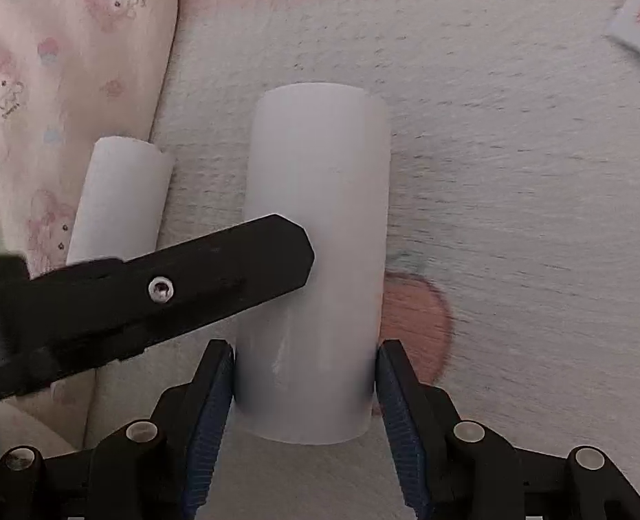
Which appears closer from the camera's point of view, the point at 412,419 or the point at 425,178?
the point at 412,419

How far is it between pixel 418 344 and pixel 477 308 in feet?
0.080

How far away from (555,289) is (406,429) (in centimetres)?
7.9

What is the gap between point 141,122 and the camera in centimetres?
22.8

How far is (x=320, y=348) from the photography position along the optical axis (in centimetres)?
10.6

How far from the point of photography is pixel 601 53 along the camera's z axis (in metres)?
0.124

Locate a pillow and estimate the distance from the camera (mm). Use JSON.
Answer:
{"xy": [23, 3], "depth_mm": 166}

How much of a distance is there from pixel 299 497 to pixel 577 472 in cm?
13.4

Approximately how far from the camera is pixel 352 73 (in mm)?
174

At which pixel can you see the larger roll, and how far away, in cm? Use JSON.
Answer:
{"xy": [319, 203], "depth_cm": 10.8}

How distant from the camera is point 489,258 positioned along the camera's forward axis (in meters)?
0.140

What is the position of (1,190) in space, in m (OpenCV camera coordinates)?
(-0.185, -0.039, 0.193)

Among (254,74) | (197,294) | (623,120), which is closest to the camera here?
(197,294)

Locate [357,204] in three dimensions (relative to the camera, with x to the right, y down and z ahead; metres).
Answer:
(0.010, -0.014, 0.110)

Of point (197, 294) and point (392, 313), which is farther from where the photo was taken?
point (392, 313)

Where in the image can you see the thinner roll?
[123, 196]

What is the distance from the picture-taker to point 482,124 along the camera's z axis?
5.75 inches

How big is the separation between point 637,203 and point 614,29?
7.3 cm

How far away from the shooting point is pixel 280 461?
172 millimetres

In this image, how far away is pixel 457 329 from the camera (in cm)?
14.2
